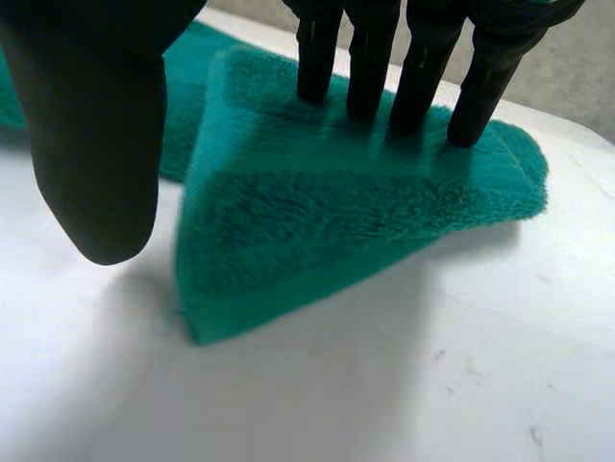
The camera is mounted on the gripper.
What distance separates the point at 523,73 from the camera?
Approx. 22.9 in.
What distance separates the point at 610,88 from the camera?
Approx. 22.4 in.
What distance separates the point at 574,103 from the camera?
Approx. 23.2 in.
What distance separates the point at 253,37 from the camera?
Approx. 20.6 in.
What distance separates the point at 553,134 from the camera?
Approx. 20.0 in.
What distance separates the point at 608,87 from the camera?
Approx. 22.4 in.
